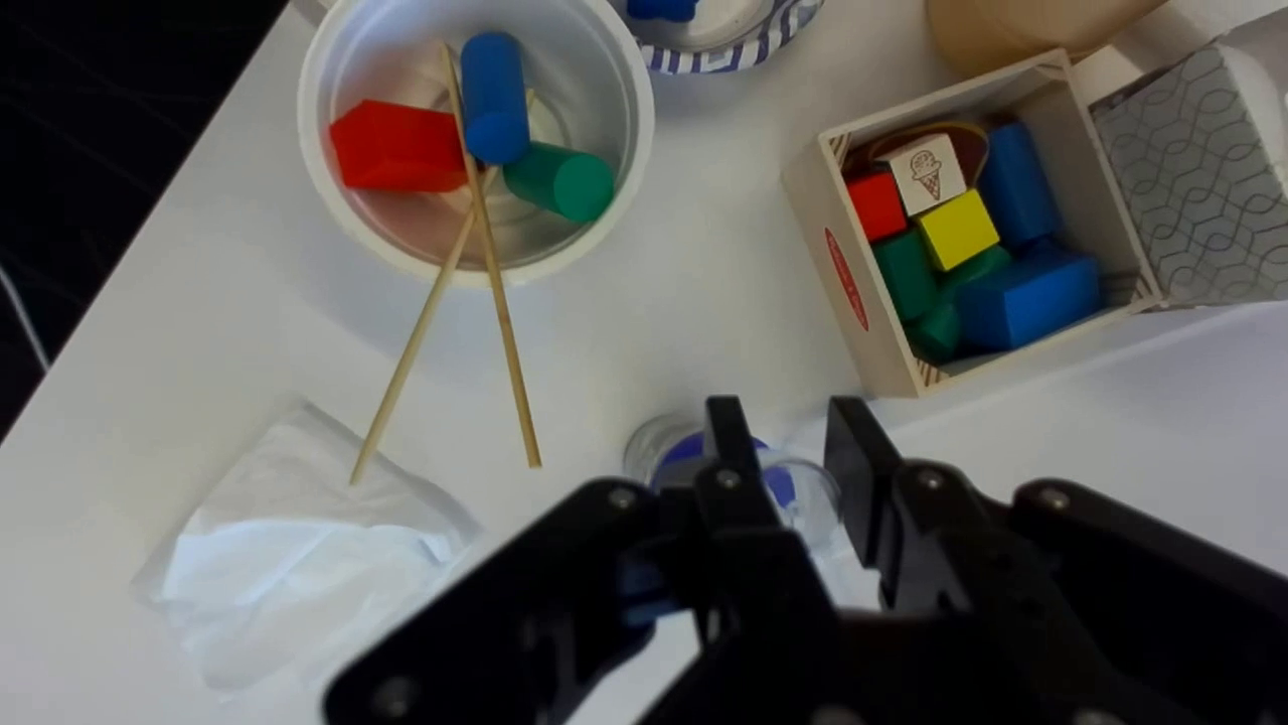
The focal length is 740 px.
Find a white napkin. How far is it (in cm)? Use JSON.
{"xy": [310, 557], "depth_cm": 35.4}
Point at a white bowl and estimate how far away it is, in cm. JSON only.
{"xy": [373, 56], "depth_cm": 34.4}
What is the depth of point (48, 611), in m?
0.356
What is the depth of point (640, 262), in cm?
39.2
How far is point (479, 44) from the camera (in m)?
0.353
